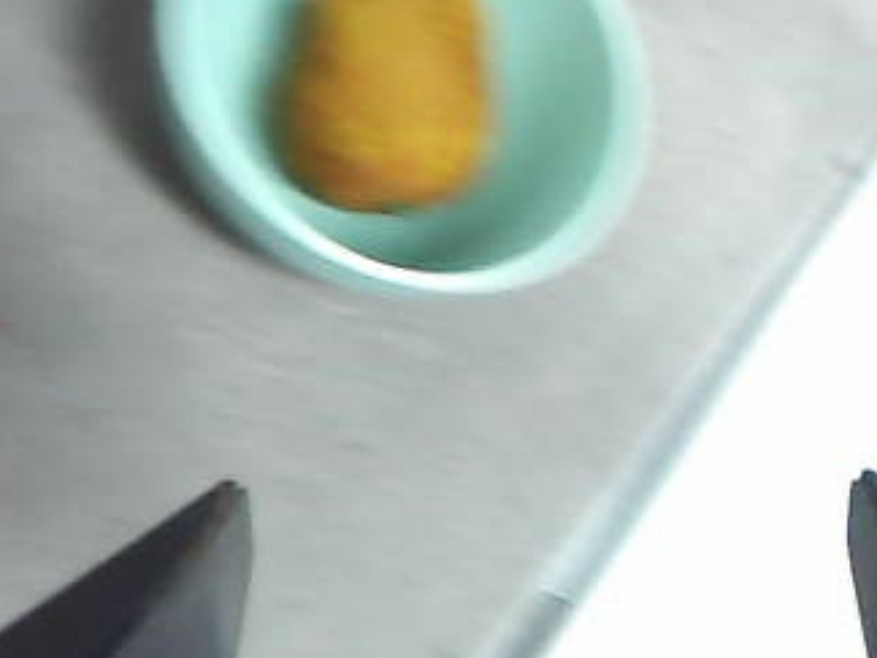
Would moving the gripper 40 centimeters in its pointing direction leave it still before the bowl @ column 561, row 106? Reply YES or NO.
NO
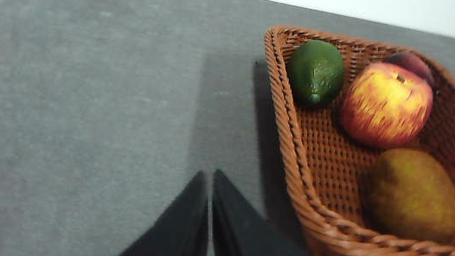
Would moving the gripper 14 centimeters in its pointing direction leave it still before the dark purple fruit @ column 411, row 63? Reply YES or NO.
YES
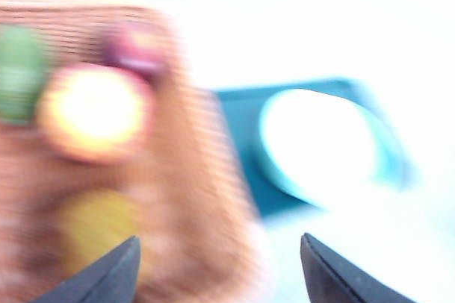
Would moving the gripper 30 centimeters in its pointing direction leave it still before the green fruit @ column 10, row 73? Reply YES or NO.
NO
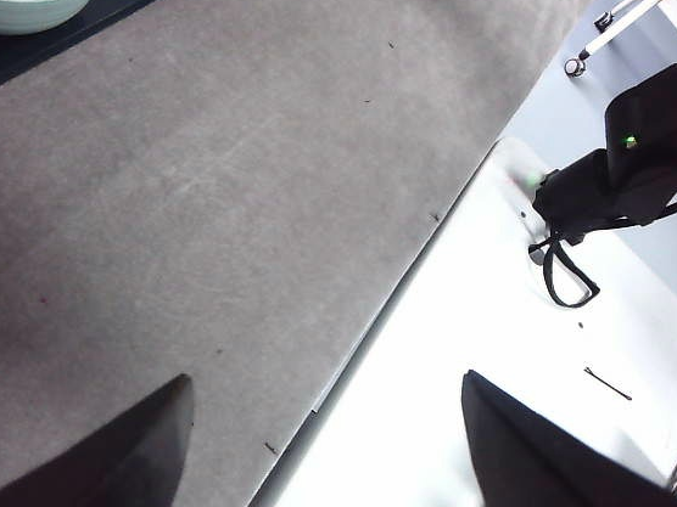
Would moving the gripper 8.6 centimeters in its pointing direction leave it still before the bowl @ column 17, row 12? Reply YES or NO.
YES
